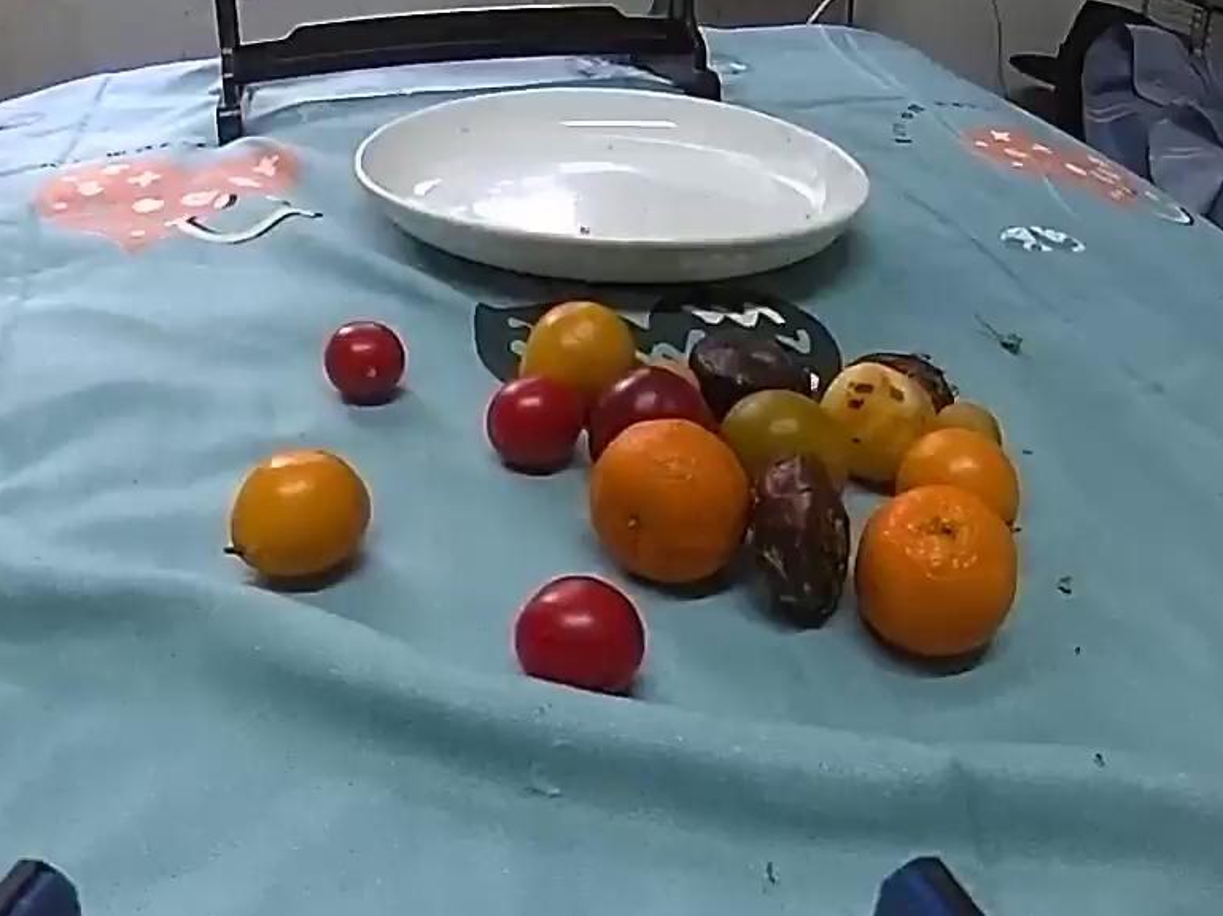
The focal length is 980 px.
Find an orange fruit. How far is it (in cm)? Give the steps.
Position in the image: (665, 485)
Edge pixels: (669, 420), (669, 584)
Span in the image = 584 − 420 = 164 px
Real span ≈ 4.4 cm
Distance = focal length × real span ÷ span in the image = 980 × 4.4 ÷ 164 = 26.3 cm
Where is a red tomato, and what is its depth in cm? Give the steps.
Position in the image: (576, 635)
Edge pixels: (516, 616), (645, 646)
Span in the image = √((645 − 516)² + (646 − 616)²) = 132 px
Real span ≈ 3.2 cm
Distance = focal length × real span ÷ span in the image = 980 × 3.2 ÷ 132 = 23.8 cm
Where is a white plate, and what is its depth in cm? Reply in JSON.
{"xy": [568, 183], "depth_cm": 49.0}
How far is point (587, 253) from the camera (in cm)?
36.9
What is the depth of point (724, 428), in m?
0.285
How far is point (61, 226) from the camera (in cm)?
47.0
